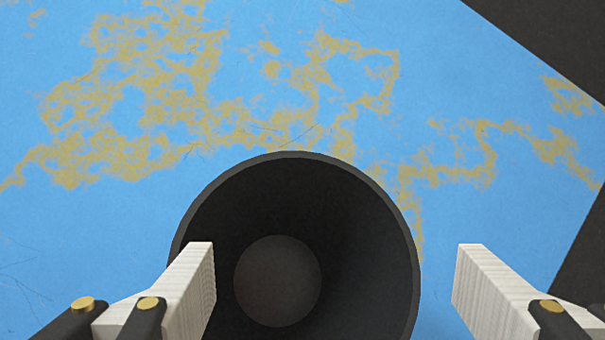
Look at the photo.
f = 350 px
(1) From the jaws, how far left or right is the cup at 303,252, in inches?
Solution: Left by 0.4 inches
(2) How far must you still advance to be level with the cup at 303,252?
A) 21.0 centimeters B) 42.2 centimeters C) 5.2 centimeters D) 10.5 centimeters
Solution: D
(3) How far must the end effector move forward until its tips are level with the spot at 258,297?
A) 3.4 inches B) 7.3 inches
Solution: A
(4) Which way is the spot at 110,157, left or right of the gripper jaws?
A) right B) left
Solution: B
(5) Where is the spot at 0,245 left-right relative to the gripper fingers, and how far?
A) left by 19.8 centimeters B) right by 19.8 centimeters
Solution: A
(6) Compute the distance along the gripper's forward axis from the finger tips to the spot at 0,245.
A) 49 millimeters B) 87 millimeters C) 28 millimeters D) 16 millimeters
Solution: B
